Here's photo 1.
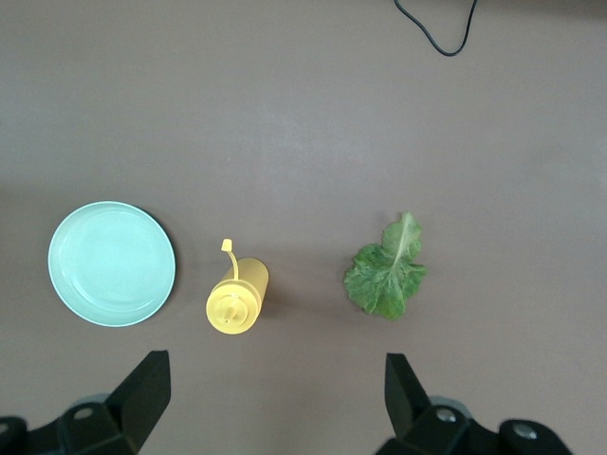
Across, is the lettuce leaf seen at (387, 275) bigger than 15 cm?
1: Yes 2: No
2

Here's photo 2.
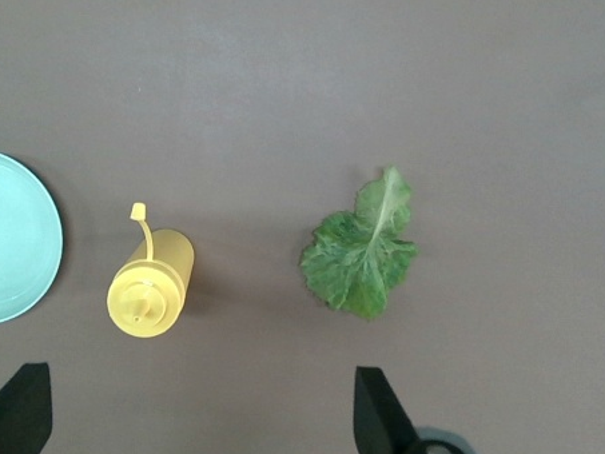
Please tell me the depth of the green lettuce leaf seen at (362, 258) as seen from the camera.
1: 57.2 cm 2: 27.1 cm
1

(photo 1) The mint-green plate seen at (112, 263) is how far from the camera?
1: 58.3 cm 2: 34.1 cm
1

